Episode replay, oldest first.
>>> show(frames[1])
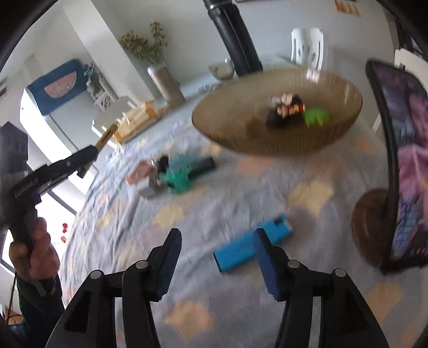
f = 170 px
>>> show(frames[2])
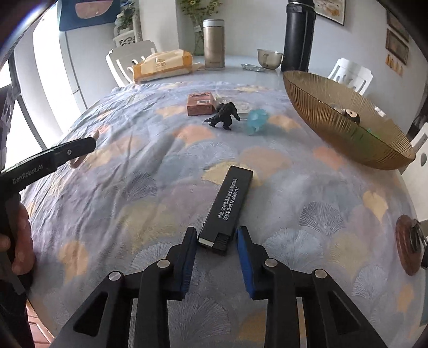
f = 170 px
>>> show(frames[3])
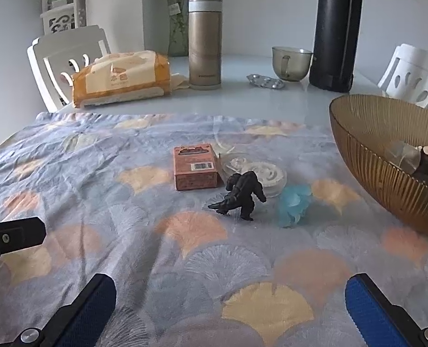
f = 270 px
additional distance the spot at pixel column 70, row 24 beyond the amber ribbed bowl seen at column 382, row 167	766 millimetres
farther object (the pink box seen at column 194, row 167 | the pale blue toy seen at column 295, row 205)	the pink box
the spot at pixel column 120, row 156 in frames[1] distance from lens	477 millimetres
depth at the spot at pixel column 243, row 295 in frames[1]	127 millimetres
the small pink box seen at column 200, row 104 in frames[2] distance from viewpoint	226 millimetres
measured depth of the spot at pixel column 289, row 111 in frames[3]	447 millimetres
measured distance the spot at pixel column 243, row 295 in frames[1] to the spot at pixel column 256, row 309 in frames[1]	18 millimetres
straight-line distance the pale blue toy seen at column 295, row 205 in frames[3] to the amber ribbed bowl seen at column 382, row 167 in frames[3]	73 millimetres
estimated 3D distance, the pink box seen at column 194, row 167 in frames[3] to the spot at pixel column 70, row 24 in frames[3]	1110 millimetres
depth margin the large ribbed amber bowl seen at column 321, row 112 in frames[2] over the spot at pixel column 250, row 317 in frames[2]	51 millimetres
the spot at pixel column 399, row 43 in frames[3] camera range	840 millimetres
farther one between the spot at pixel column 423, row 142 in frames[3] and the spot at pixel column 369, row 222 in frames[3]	the spot at pixel column 423, row 142 in frames[3]
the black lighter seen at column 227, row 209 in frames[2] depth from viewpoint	128 millimetres
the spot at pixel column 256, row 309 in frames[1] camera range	115 millimetres
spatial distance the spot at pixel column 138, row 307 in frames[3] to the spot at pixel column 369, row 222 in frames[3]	202 millimetres
